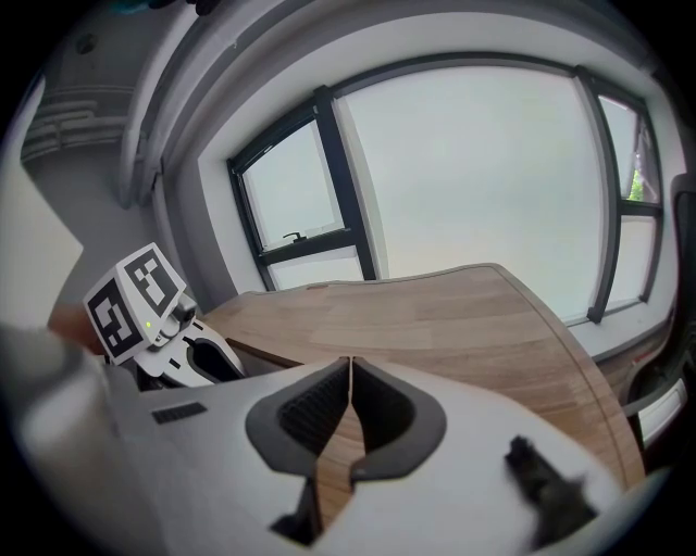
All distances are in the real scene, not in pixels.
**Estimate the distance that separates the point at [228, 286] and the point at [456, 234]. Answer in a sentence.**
The straight-line distance between the point at [228, 286] and the point at [456, 234] is 1586 mm.

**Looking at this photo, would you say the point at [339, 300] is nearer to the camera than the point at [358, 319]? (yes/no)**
No

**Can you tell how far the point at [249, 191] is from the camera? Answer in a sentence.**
The distance between the camera and the point at [249, 191] comes out to 1120 mm.

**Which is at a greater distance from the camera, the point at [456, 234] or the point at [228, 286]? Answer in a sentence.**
Of the point at [456, 234] and the point at [228, 286], the more remote from the camera is the point at [228, 286].

